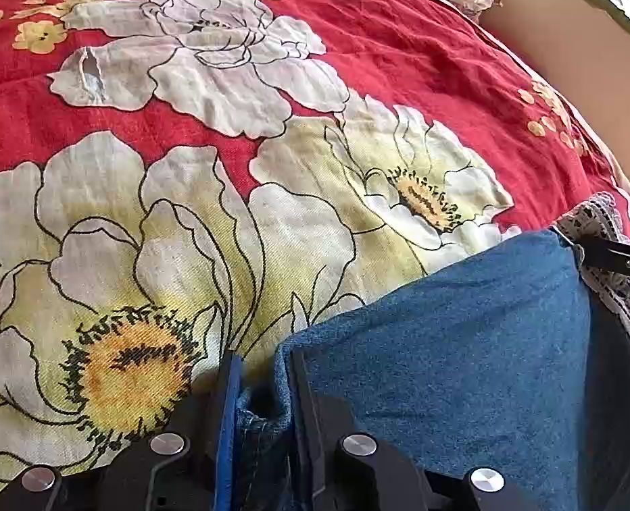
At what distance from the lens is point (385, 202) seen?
179 millimetres

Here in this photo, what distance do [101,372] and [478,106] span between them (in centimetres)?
29.8

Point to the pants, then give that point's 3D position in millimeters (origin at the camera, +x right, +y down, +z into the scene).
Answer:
[447,335], at (45, 26, 133)

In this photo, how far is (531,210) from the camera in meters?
0.220

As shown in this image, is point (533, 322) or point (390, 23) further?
point (390, 23)

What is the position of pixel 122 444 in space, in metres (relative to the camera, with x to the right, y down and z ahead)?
(-0.048, 0.048, 0.090)

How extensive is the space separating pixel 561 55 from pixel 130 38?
5.532ft

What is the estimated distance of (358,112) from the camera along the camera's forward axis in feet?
0.686

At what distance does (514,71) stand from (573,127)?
8.9cm

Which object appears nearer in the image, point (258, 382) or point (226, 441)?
point (226, 441)

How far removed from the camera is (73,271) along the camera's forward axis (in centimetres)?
10.8

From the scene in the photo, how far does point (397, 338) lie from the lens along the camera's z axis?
12.7 centimetres

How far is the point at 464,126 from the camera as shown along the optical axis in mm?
257

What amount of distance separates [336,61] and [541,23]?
1.604 m

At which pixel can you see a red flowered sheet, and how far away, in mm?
(122,37), 169 mm

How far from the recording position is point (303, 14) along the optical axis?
260 millimetres

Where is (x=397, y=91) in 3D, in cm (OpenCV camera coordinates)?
(5.5, -10.4, 24.9)

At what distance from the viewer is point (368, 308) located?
0.441 ft

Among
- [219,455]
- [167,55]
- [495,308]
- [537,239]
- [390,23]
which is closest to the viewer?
[219,455]
